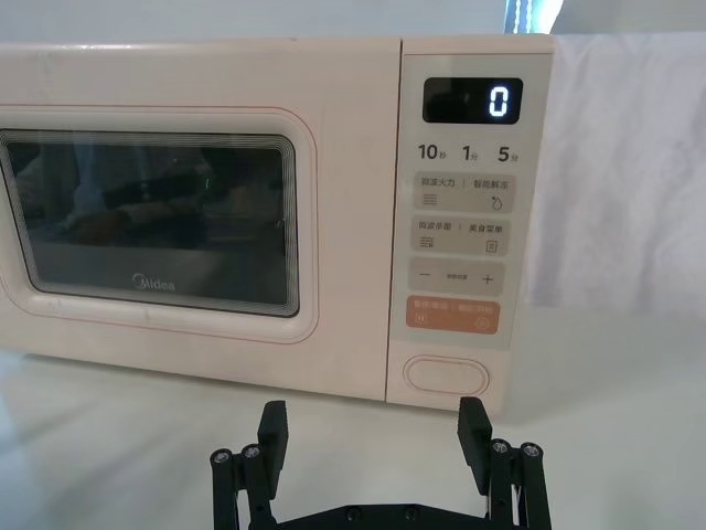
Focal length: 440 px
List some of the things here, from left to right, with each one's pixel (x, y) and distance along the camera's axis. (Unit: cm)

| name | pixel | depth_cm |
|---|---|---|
| pink microwave oven | [343, 216] | 27.2 |
| white cloth | [619, 221] | 52.8 |

